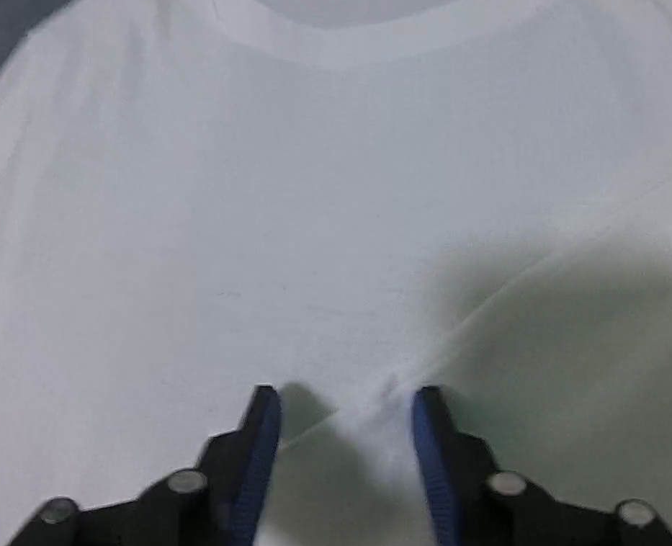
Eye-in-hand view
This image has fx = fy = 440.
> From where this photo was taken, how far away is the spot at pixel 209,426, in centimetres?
12.9
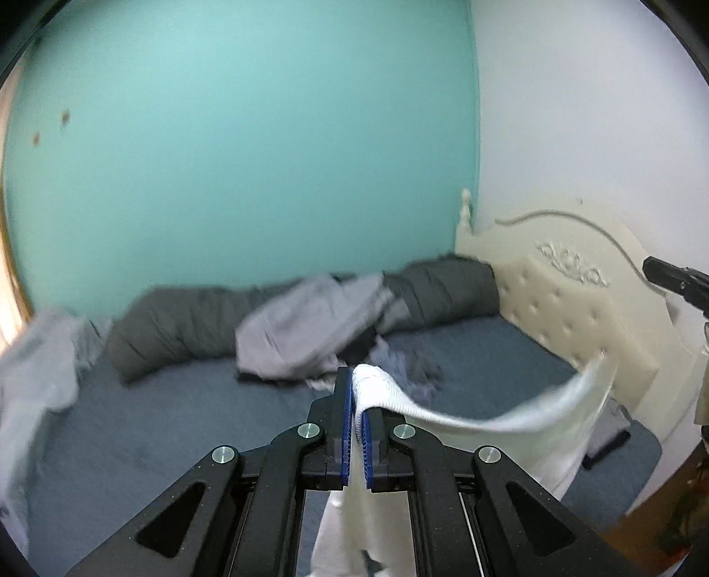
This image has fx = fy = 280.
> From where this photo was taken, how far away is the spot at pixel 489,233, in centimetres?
126.9
